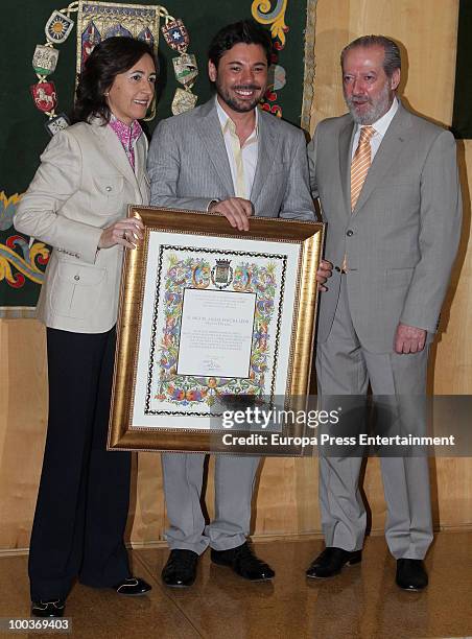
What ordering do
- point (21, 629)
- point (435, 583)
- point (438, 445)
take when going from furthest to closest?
point (438, 445), point (435, 583), point (21, 629)

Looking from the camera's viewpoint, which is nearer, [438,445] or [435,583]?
[435,583]

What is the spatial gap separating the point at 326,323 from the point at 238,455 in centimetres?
57

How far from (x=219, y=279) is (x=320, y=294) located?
0.52 metres

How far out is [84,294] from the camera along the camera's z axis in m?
3.18

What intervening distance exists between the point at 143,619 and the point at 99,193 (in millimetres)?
1363

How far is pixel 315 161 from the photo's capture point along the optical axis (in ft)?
12.3

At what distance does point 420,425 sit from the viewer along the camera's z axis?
3.67 m

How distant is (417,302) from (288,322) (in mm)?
454

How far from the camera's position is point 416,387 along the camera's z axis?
143 inches

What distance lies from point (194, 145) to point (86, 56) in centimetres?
57

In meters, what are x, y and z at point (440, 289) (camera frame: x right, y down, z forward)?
(0.70, -0.10, 3.48)

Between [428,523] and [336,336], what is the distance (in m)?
0.76

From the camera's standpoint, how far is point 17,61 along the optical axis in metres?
3.63

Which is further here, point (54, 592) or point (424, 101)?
point (424, 101)

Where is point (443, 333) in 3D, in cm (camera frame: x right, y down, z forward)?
(88, 6, 431)

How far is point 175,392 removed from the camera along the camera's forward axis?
335cm

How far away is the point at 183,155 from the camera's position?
11.3ft

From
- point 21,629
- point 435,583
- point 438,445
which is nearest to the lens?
point 21,629

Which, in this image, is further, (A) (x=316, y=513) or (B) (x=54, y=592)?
(A) (x=316, y=513)

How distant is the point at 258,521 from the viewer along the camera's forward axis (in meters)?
4.17

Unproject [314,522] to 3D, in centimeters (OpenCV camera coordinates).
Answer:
(33, 85, 425)

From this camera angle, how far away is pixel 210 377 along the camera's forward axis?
3.35 meters
